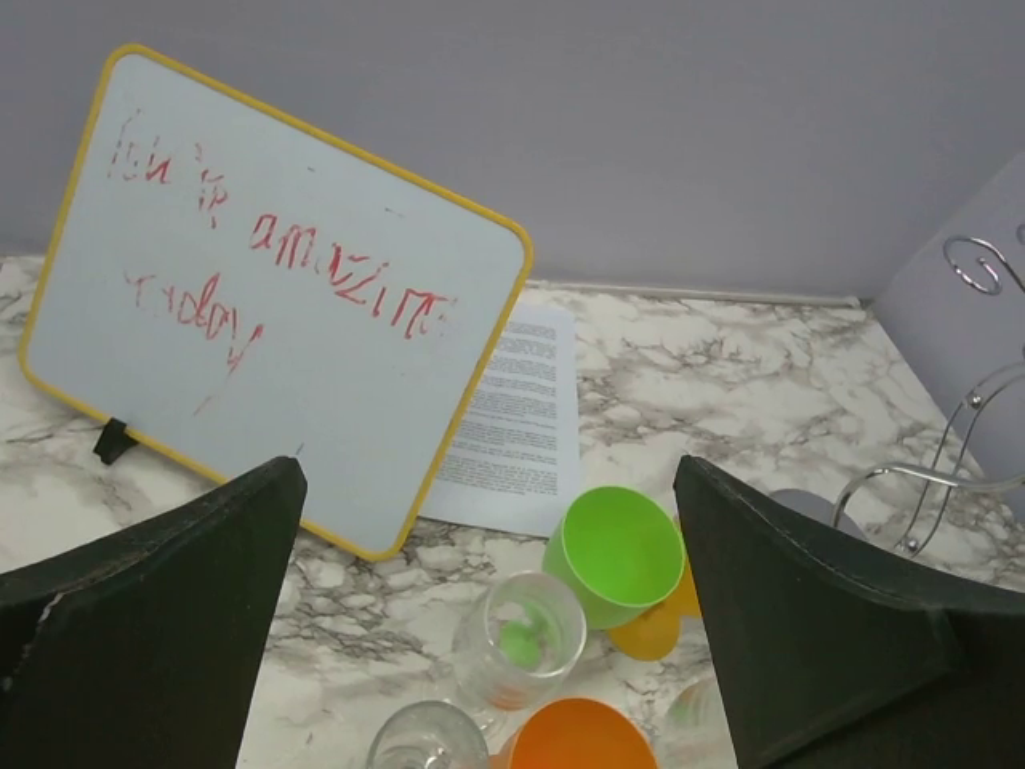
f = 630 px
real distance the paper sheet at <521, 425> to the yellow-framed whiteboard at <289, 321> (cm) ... 26
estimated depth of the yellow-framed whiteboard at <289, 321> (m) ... 0.47
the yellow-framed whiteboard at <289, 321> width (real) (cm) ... 35
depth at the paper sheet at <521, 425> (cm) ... 64
